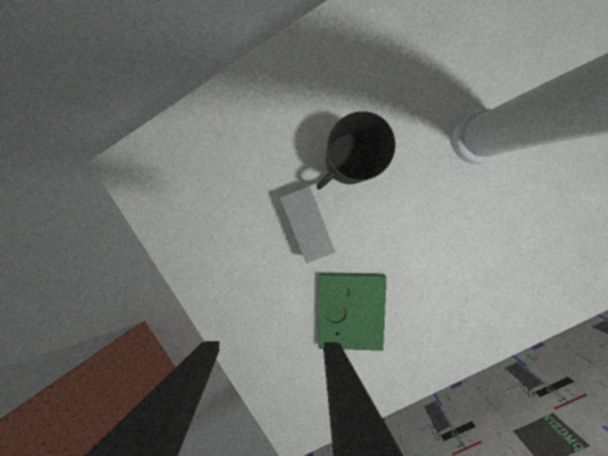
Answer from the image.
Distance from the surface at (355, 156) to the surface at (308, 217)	149mm
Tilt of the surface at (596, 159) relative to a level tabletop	0 deg
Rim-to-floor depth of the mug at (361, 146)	108mm
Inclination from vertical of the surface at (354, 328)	90 deg
